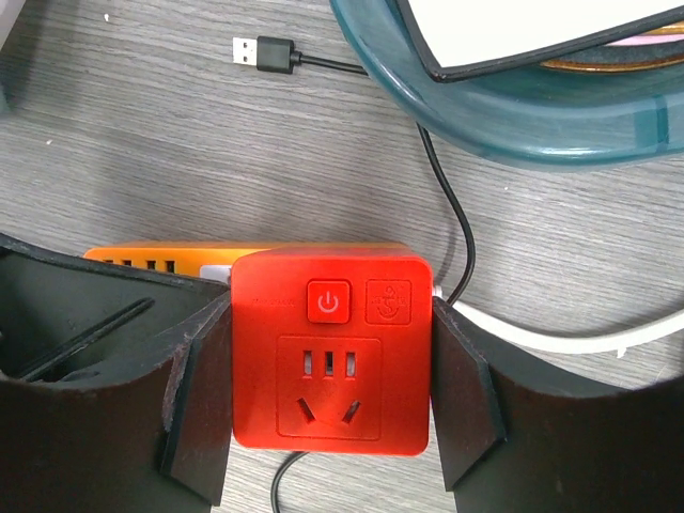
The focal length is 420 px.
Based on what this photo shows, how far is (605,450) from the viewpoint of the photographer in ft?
0.164

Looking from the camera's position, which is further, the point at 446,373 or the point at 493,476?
the point at 446,373

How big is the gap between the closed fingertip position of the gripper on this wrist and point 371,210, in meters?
0.072

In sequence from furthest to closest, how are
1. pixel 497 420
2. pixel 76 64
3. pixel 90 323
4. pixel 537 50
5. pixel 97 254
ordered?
pixel 76 64 > pixel 97 254 > pixel 90 323 > pixel 537 50 > pixel 497 420

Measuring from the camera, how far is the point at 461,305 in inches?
8.07

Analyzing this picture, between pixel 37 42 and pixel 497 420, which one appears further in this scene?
pixel 37 42

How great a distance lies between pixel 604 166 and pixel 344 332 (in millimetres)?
87

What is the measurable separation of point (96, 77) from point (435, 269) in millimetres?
202

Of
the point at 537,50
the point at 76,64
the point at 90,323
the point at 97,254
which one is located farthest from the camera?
the point at 76,64

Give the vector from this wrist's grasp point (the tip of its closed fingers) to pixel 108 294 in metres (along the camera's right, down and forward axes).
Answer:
(-0.082, -0.004, 0.000)

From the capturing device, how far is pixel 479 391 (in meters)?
0.087

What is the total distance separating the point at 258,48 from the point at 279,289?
0.139m

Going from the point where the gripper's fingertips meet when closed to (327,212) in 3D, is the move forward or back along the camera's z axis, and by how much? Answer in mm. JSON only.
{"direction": "forward", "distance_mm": 60}

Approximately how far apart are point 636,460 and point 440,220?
0.534 feet

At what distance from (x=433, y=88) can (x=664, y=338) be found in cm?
17.2

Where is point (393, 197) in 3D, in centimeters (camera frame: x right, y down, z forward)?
(2.4, -2.9, 20.4)

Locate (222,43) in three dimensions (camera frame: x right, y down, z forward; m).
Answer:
(-0.060, -0.106, 0.207)

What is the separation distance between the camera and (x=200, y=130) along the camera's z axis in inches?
8.41

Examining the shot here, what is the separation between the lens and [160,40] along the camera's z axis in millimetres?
211

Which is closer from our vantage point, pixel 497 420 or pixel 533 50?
pixel 497 420

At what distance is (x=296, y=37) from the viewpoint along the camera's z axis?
202 millimetres

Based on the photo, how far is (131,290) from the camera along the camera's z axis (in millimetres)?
154

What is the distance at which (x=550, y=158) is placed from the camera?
11.6 cm

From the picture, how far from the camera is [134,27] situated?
0.695 feet

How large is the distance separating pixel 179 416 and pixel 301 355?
4.1 centimetres

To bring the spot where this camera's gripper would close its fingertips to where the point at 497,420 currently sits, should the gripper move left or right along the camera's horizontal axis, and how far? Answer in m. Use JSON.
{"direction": "right", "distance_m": 0.031}

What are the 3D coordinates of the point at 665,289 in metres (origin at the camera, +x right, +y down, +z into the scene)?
(0.150, 0.015, 0.193)
